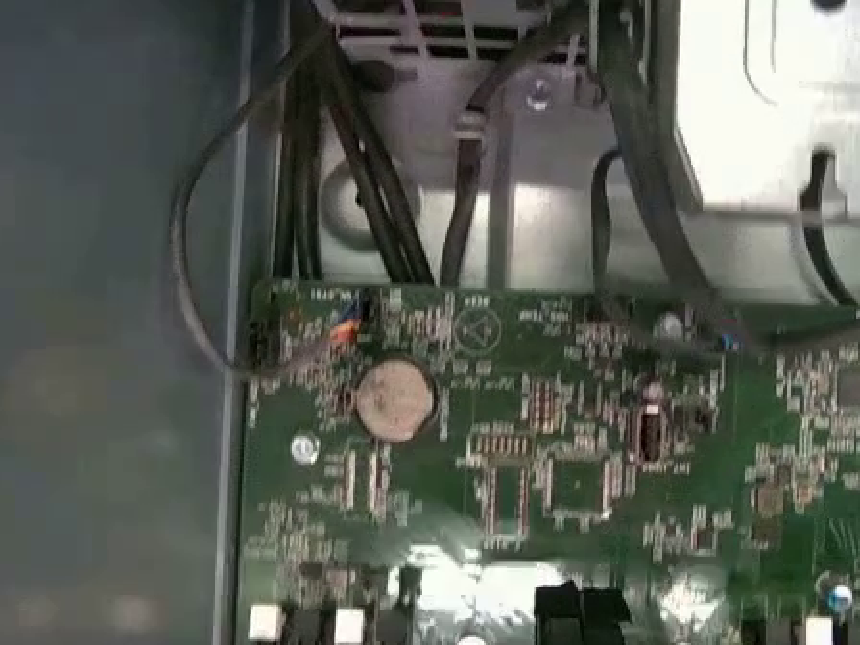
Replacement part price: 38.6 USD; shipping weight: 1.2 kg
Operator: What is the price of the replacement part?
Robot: 38.6 USD
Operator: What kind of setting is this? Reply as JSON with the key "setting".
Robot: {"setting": "inside an opened metal electronics case"}
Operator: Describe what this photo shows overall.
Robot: The photo looks down into an opened electronic device with a green circuit board covered in small components. Dark cables run from the board past a metal chassis with a vented panel. A plain dark area fills the left side.
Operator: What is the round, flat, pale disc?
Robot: It is a coin cell battery.
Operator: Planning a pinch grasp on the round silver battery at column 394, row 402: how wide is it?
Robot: about 2.2 cm
